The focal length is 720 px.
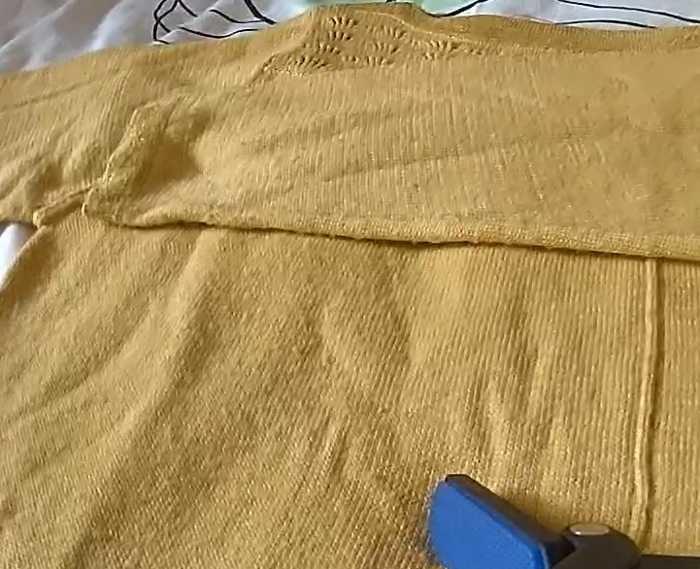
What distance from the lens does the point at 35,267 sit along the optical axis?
22.9 centimetres

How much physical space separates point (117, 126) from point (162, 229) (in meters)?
0.08

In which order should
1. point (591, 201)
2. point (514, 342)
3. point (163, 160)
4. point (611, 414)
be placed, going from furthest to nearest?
point (163, 160), point (591, 201), point (514, 342), point (611, 414)

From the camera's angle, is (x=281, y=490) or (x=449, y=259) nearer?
(x=281, y=490)

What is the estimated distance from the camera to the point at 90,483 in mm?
157

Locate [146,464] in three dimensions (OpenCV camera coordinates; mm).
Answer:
(-47, 42, 160)

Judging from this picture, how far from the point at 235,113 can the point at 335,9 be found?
9.7cm

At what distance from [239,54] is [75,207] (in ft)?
0.39

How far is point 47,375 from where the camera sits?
0.19 metres

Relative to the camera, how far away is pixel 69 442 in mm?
168

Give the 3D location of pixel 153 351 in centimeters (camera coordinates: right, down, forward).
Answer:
(-5.2, 1.8, 18.8)

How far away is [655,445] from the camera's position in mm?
139

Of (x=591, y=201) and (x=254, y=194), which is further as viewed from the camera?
(x=254, y=194)

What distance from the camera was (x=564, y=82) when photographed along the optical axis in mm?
236

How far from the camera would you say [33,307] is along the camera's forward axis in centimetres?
21.2

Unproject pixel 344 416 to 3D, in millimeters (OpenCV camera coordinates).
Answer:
(-1, 30, 163)

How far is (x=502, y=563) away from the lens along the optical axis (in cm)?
10.1

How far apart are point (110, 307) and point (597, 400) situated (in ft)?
0.45

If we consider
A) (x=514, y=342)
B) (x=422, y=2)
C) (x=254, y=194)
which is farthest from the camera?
(x=422, y=2)

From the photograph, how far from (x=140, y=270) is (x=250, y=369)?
6.1 cm

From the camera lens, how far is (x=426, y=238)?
201 millimetres

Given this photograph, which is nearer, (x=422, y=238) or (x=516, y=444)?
(x=516, y=444)

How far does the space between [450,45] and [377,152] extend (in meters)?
0.08
